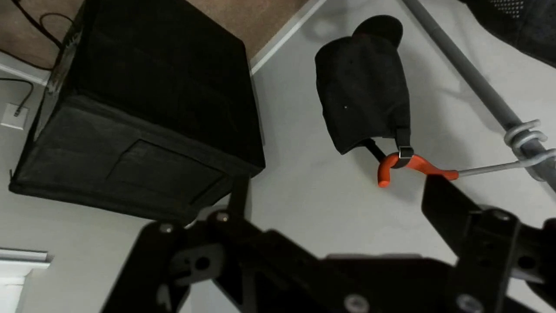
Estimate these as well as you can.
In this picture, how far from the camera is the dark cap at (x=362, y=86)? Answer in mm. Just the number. 434
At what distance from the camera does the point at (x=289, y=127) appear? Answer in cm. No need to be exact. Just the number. 122
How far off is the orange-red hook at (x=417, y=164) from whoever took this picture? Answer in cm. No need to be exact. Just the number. 43
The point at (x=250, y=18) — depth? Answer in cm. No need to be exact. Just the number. 140
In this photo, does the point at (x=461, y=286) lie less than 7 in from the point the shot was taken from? Yes
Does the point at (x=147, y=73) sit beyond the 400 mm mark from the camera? Yes
